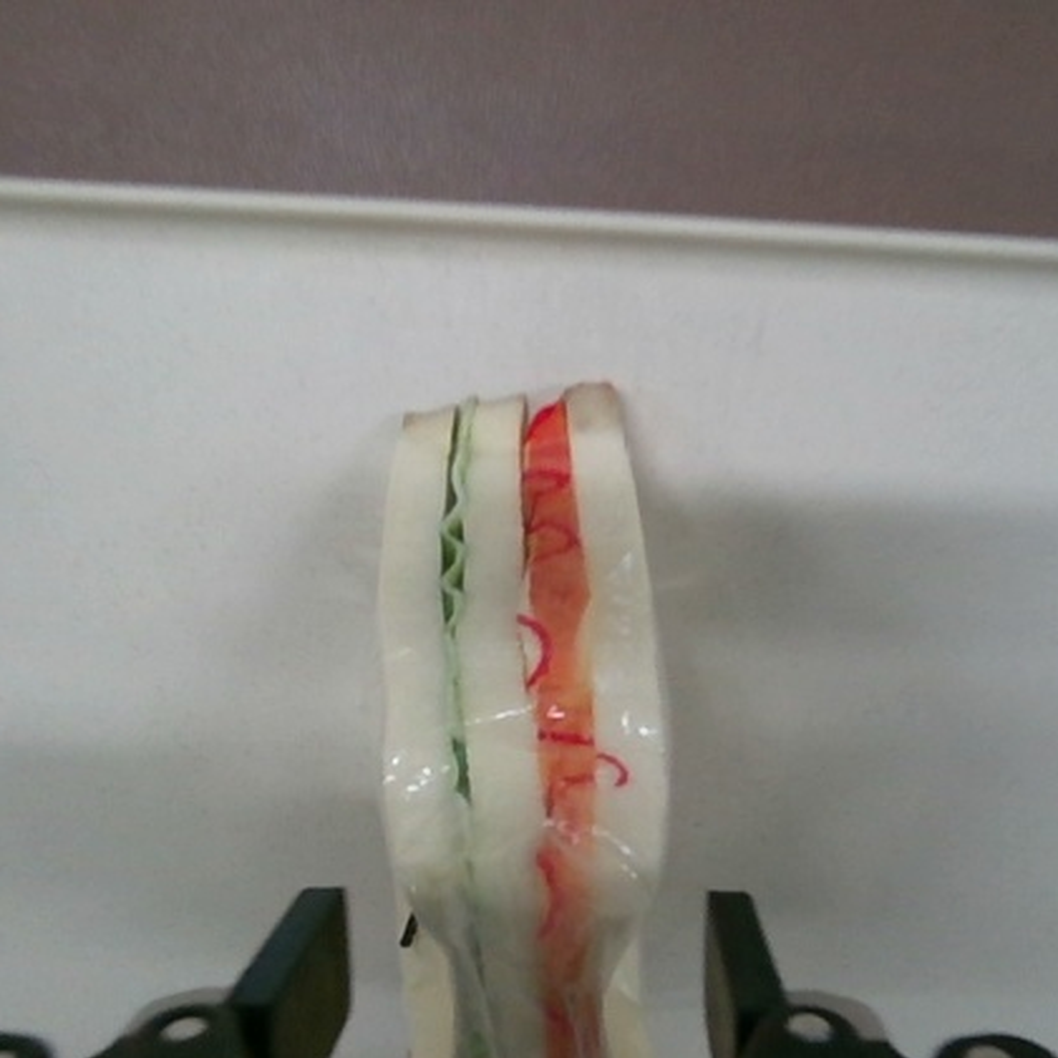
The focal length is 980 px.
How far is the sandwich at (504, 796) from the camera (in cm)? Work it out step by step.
Actual size ≈ 4.5 cm
Edge pixels: (381, 799), (668, 794)
Apparent size = sqrt((668 - 381)^2 + (799 - 794)^2) = 287 px
Distance = focal length * actual size / apparent size = 980 * 4.5 / 287 = 15.4 cm
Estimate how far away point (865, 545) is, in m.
0.22
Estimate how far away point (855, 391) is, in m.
0.21
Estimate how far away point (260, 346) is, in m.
0.21
